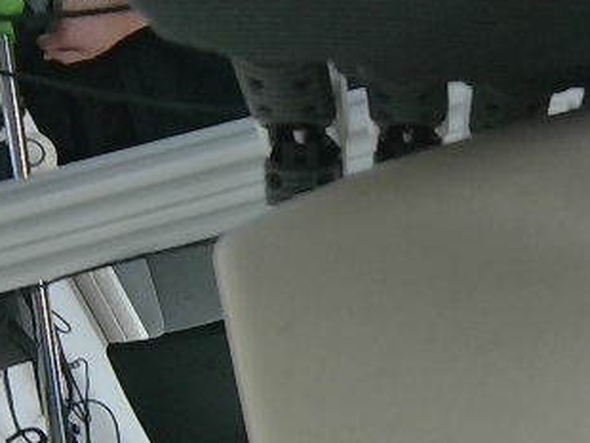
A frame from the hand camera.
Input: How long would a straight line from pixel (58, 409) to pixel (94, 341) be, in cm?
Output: 50
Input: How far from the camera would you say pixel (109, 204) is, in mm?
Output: 550
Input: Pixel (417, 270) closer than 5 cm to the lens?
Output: No
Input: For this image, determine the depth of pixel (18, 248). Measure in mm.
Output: 560
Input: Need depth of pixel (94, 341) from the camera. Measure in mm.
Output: 1297
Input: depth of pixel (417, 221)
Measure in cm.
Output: 12
